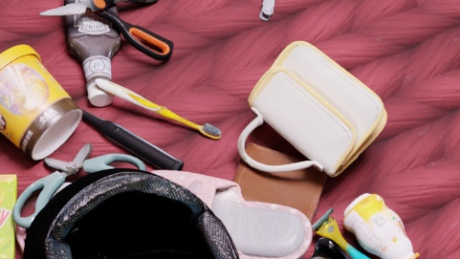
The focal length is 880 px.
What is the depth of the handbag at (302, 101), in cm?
116.1
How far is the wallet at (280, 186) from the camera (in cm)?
119.6
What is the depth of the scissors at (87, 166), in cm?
113.3
